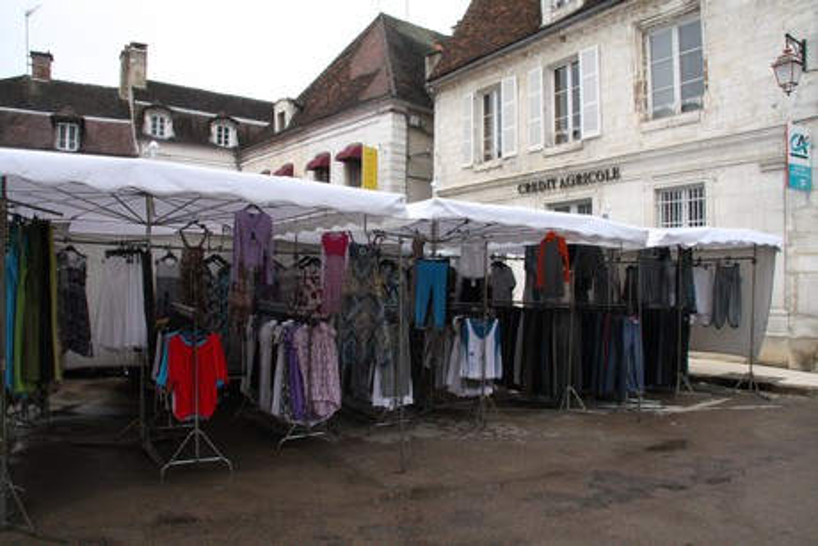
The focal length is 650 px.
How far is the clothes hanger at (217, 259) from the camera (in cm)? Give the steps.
Opposite edges: (205, 259), (229, 261)
True size ≈ 30.6 cm
Apparent size = √((229 - 205)² + (261 - 259)²) = 24 px
Distance = focal length × true size / apparent size = 650 × 30.6 / 24 = 828.8 cm
